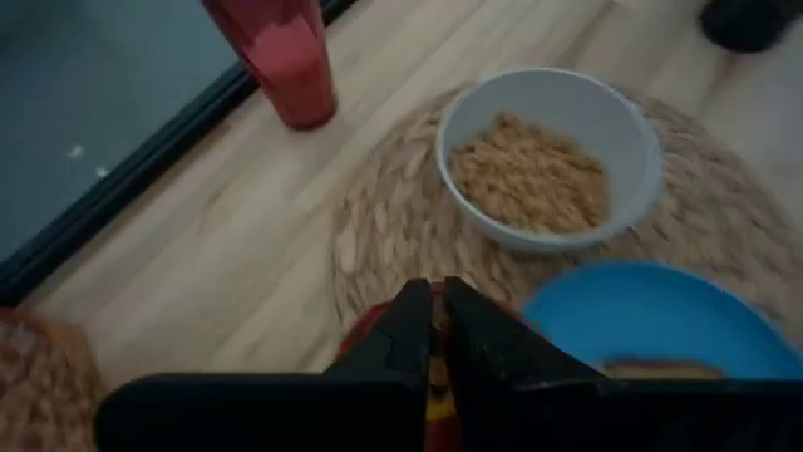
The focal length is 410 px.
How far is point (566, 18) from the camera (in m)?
0.471
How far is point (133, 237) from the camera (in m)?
0.380
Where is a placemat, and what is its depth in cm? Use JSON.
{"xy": [718, 231], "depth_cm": 33.7}
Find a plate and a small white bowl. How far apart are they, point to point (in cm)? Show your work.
Plate: pixel (620, 309), depth ≈ 29.9 cm
Small white bowl: pixel (556, 98), depth ≈ 33.2 cm
Gap across the image ≈ 17.0 cm
Depth gap = 33.2 − 29.9 = 3.3 cm
Total distance = √(gap across the image² + depth gap²) = √(17.0² + 3.3²) = 17.3 cm
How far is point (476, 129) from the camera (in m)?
0.344
